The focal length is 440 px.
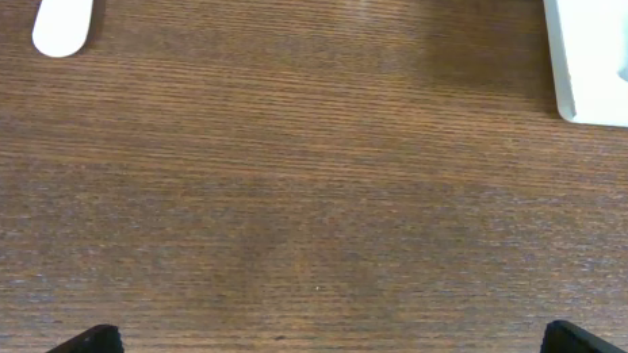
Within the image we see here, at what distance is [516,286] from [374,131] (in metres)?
0.09

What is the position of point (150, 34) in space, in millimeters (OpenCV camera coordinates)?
(-73, -64, 204)

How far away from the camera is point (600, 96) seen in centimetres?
14.7

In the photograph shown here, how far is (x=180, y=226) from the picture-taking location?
0.18 metres

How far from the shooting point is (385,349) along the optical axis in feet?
0.54

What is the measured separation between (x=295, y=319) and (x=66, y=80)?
5.55 inches

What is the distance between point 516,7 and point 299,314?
0.18 meters

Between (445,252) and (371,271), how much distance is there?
0.03 meters

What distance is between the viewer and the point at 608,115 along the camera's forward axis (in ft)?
0.48

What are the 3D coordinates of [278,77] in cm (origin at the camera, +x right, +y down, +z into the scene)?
(-1.6, -4.4, 19.9)

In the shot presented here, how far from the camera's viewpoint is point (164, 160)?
0.18 meters

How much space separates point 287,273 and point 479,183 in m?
0.09

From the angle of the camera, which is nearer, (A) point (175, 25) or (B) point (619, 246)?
(B) point (619, 246)

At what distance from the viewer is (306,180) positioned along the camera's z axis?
0.605 feet

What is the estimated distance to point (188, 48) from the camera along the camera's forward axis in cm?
20.3

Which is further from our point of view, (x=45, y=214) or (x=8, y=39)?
(x=8, y=39)

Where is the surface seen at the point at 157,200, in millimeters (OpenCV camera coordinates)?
(-63, 10, 179)

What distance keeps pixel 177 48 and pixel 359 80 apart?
0.08m

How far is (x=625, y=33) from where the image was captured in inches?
8.34

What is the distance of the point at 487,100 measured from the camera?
0.656 feet

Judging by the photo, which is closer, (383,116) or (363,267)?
(363,267)
